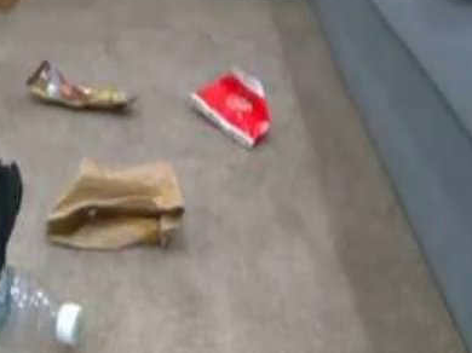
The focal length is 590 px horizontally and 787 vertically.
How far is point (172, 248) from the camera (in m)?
0.80
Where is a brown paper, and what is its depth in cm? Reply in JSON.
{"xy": [115, 208], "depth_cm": 78.2}
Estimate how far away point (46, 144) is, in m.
0.98
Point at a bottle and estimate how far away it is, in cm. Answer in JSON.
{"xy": [22, 305], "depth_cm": 63.8}
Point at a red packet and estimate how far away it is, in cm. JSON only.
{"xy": [232, 99], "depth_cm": 109.2}
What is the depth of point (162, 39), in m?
1.41
